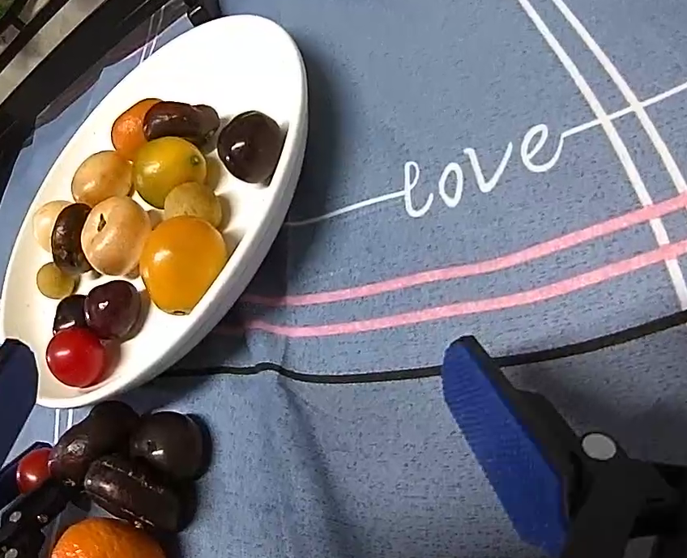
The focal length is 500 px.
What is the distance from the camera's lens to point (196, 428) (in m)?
0.191

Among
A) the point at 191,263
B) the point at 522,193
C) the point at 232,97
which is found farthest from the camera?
the point at 232,97

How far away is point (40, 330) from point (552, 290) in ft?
0.952

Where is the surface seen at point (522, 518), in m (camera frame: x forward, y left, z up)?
(0.082, -0.035, -0.045)

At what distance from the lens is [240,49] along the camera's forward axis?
266 mm

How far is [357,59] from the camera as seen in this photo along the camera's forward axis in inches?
9.31

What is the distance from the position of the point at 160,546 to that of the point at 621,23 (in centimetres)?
27.3

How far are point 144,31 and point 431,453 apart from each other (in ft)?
1.617

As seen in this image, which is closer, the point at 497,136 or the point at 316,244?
the point at 497,136

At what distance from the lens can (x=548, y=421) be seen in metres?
0.087

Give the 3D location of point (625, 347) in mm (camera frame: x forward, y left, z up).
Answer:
(127, -82, -22)

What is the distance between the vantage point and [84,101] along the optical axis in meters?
0.442

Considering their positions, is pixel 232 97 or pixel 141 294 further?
pixel 232 97

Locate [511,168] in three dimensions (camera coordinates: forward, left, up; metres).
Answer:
(0.169, -0.061, 0.037)

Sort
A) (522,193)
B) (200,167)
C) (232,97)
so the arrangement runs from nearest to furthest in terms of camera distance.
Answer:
(522,193)
(200,167)
(232,97)

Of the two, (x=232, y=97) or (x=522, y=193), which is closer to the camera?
(x=522, y=193)

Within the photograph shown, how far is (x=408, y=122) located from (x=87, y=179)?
0.679 feet

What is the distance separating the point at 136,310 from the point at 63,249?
0.230ft

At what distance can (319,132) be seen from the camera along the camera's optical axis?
23.3 centimetres

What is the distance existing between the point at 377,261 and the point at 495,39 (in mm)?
109

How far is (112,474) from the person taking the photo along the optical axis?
0.535ft

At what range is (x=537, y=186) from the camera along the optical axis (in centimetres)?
16.0

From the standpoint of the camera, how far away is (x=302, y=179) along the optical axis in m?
0.228
